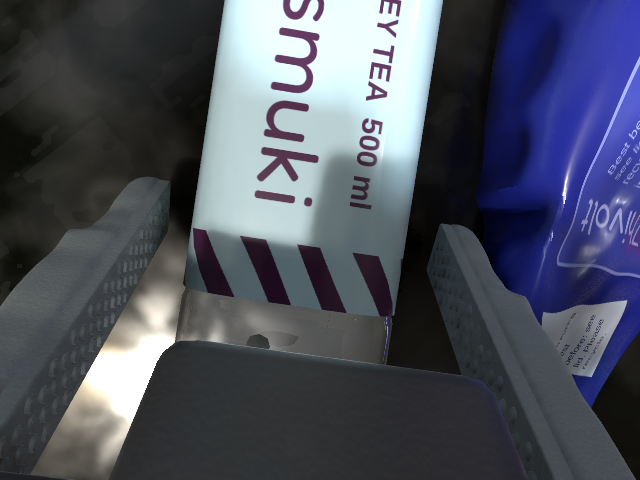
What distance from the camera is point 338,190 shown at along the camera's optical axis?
5.36 inches

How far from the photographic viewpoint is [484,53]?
197 mm

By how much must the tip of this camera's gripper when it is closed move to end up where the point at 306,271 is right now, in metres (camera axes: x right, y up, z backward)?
(0.002, -0.012, 0.032)

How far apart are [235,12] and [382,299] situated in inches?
3.17

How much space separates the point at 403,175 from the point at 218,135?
0.048 meters

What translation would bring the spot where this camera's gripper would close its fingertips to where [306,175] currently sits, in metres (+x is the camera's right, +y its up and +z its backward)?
(0.002, 0.012, 0.033)

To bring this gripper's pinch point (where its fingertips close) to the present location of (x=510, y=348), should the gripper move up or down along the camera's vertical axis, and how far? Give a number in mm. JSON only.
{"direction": "down", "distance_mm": 27}

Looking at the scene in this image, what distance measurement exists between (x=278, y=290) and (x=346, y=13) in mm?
70

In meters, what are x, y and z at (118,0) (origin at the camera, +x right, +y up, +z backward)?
(-0.069, 0.082, -0.188)

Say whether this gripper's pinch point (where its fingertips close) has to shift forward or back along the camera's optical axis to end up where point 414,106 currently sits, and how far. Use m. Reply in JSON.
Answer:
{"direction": "back", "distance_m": 0.029}

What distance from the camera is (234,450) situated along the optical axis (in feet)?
0.129

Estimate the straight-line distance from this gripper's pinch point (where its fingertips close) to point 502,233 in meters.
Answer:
0.065

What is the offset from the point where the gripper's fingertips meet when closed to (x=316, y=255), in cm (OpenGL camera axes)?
(0.4, -0.8, 3.2)

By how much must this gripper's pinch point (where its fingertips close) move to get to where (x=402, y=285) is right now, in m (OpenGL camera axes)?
(0.035, -0.020, -0.029)

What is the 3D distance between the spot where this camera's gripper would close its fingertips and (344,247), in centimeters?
3.4

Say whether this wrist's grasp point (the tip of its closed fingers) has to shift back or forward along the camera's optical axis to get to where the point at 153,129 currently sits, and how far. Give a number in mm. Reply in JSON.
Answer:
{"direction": "forward", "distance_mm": 21}

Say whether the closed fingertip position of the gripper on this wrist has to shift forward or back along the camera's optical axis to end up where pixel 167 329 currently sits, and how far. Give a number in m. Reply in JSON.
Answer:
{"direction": "forward", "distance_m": 0.024}

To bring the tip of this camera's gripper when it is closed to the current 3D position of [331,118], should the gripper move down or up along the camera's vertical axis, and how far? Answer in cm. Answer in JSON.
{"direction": "up", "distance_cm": 2.6}

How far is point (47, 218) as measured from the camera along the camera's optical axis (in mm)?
188

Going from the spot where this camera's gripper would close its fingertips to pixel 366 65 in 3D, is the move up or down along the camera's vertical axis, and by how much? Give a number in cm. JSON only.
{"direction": "up", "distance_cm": 3.9}
